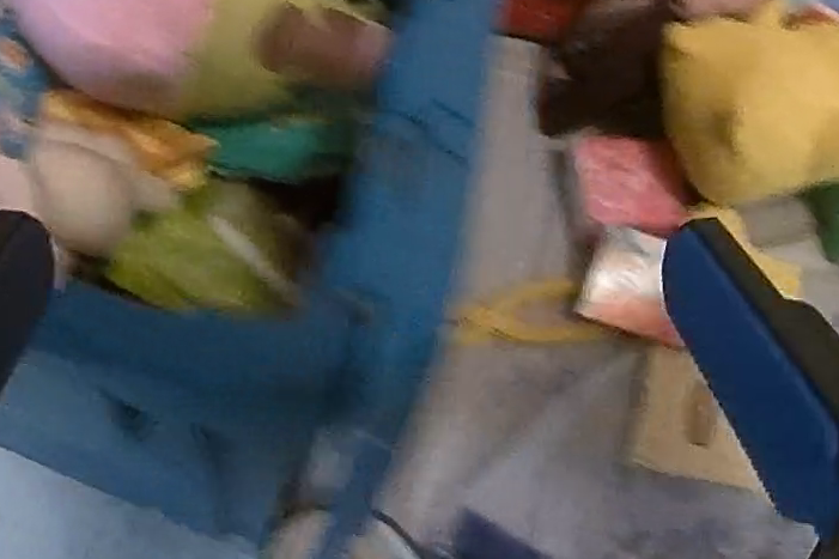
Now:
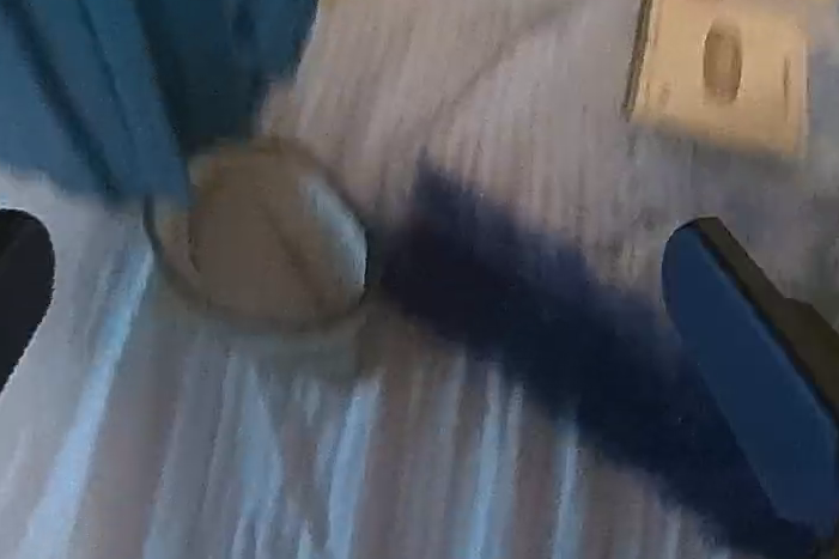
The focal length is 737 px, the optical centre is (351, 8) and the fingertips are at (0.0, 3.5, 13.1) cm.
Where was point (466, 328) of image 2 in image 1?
out of view
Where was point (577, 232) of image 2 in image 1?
[581, 555]
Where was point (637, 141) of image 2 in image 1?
[631, 480]
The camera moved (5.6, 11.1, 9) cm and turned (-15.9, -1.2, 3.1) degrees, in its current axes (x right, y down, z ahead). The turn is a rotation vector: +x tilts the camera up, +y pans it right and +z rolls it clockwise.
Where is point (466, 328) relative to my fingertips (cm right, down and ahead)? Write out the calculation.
Same point in image 1: out of view, so can't triangulate
Depth by eye ≈ 28.3 cm
Right of the camera ≈ 4.8 cm
Down from the camera ≈ 13.3 cm
Offset = (right, down, depth) - fingertips = (4.8, 13.3, 28.3) - (0.0, 3.5, 13.1) = (4.8, 9.8, 15.2) cm
Between the fingers? no
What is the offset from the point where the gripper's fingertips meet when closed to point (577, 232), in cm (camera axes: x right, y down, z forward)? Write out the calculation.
Same point in image 1: (581, 555)
Lens distortion: too large to triangulate
Depth by eye ≈ 31.4 cm
Right of the camera ≈ 10.3 cm
Down from the camera ≈ 10.2 cm
Offset = (right, down, depth) - fingertips = (10.3, 10.2, 31.4) - (0.0, 3.5, 13.1) = (10.3, 6.7, 18.3) cm
Between the fingers? no
